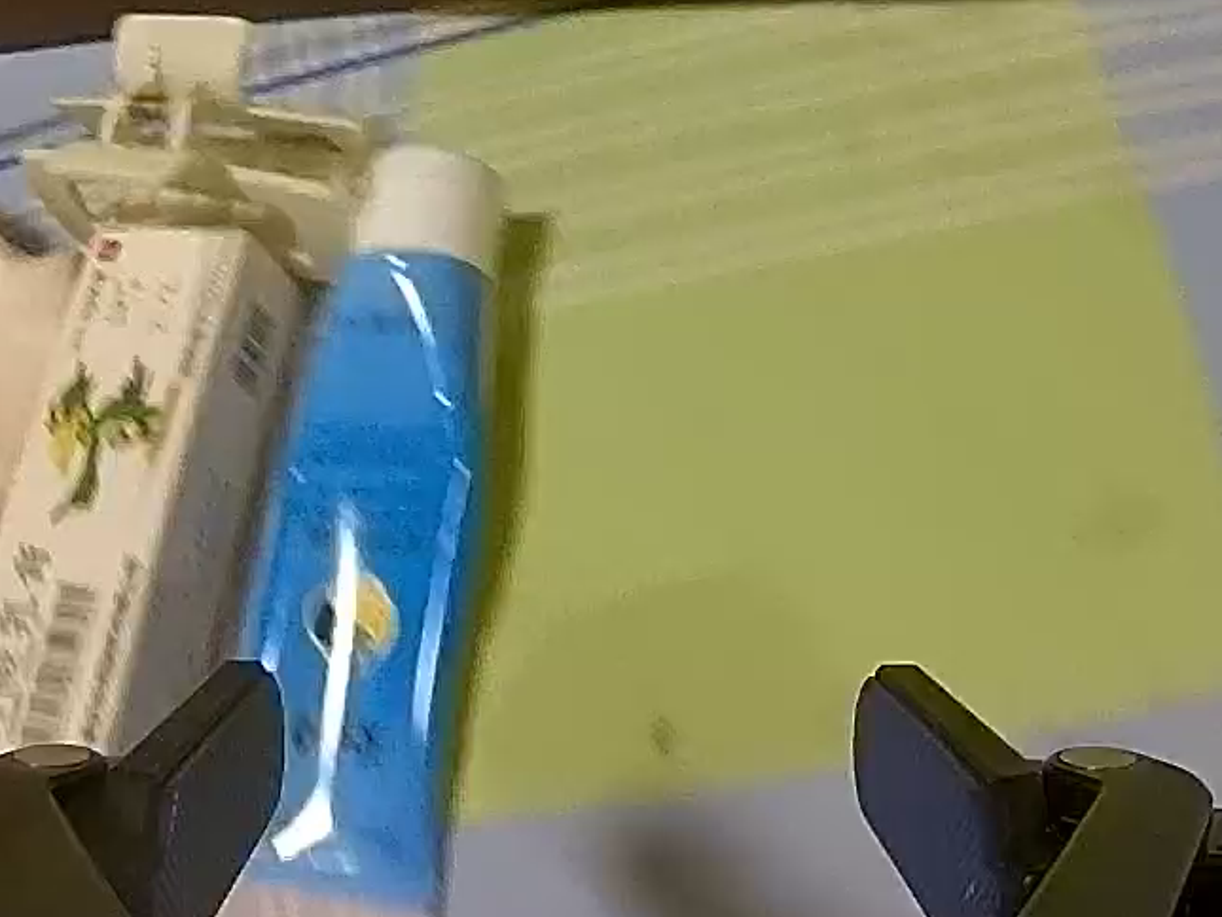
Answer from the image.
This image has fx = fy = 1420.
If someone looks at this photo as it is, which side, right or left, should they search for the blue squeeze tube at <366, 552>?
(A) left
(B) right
A
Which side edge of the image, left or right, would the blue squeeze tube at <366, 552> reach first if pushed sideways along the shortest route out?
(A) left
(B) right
A
